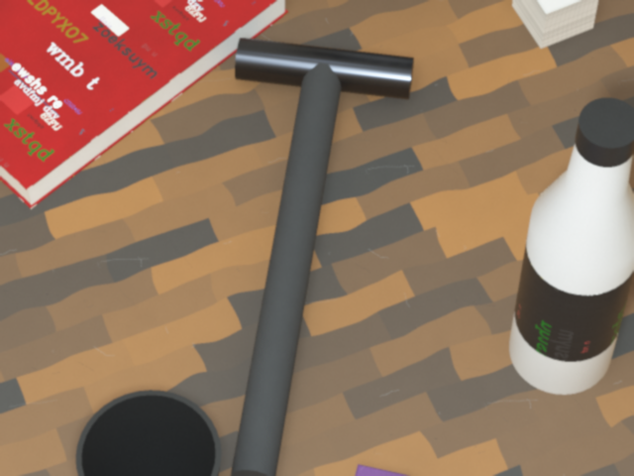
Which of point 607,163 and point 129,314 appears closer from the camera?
point 607,163

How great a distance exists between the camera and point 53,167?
121.5 centimetres

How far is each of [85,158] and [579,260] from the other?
1.139ft

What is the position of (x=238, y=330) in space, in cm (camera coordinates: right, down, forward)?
(-4.6, 5.4, 118.1)

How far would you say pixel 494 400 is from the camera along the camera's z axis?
1.157 meters

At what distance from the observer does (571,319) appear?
1.085 m

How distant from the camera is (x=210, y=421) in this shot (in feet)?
3.426

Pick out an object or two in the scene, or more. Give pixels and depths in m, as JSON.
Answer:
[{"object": "bottle", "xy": [579, 259], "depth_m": 1.037}]

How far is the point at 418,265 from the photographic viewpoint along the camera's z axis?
1204 mm

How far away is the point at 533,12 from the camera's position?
4.184 ft

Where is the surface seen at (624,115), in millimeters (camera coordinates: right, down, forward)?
(150, -60, 980)

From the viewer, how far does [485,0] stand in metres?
1.309

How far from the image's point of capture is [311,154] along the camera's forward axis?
1.216 metres

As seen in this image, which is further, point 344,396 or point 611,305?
point 344,396

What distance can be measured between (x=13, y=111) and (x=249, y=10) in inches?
6.44

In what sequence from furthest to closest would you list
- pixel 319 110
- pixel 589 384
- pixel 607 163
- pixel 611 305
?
pixel 319 110 → pixel 589 384 → pixel 611 305 → pixel 607 163

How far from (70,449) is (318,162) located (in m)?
0.230

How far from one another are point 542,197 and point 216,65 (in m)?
0.305
